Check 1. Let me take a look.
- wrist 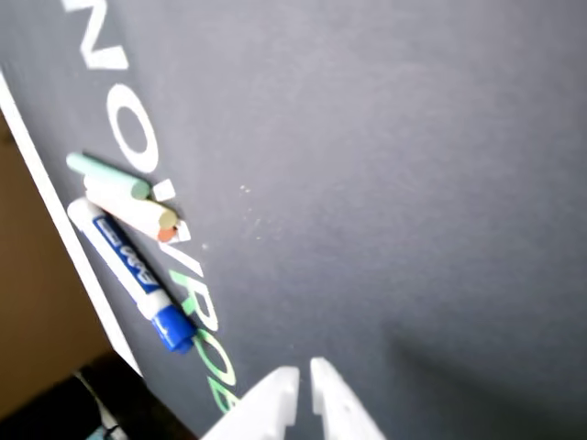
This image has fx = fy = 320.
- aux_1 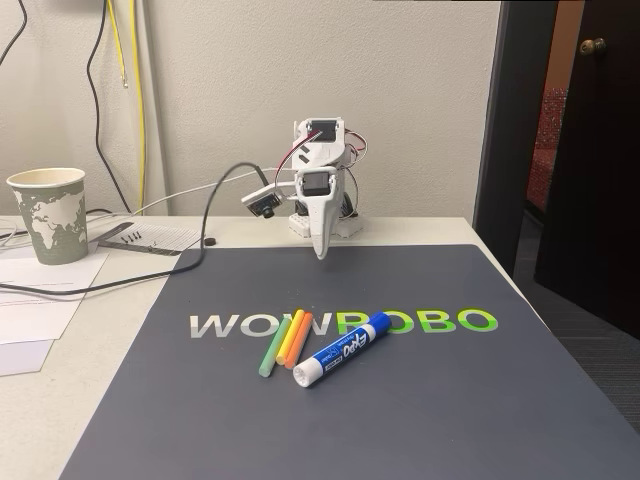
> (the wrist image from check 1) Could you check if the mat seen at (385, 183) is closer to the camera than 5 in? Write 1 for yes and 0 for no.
1
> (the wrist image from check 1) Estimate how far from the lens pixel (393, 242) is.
roughly 3.1 in
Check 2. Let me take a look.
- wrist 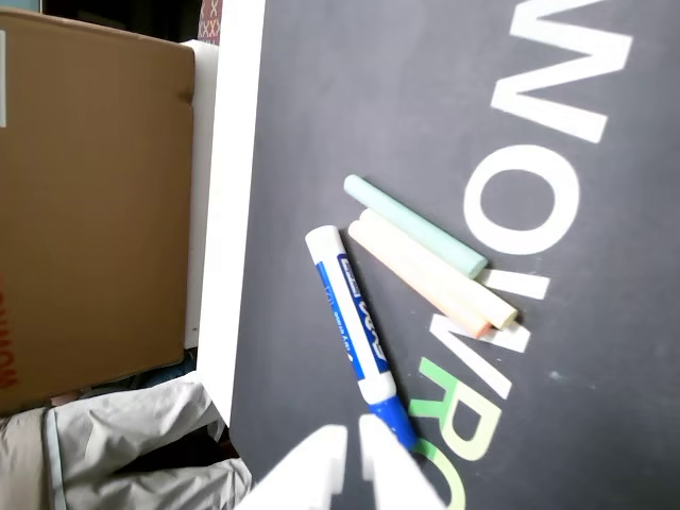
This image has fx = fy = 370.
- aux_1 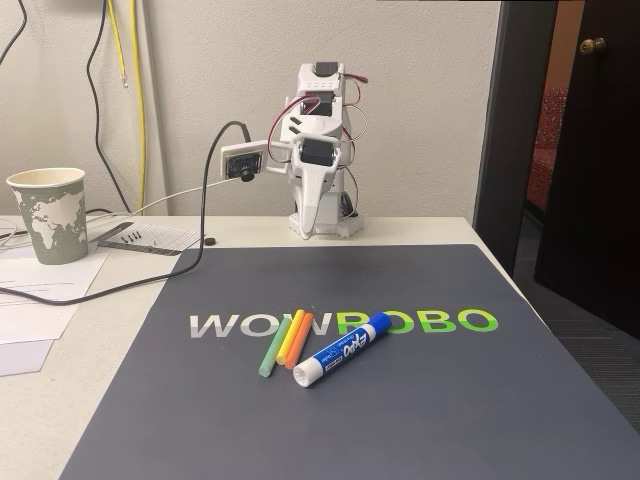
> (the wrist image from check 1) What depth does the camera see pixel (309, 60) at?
roughly 2.9 in
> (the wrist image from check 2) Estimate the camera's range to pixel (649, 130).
roughly 4.1 in
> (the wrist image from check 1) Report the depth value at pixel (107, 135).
roughly 6.5 in
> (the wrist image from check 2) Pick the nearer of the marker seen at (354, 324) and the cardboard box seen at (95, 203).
the marker
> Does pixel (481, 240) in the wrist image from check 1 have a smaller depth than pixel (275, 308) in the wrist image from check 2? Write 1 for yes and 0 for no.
1
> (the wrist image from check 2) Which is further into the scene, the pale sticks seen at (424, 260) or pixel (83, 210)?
pixel (83, 210)
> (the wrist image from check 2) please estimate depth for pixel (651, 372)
roughly 4.2 in
